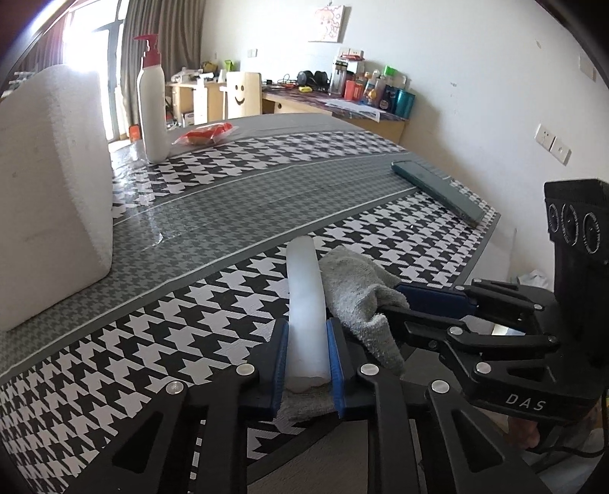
Comparing how far the grey cloth at [356, 285] and the white foam tube are from the camera, the nearer is the white foam tube.
The breadth of the white foam tube is about two centimetres.
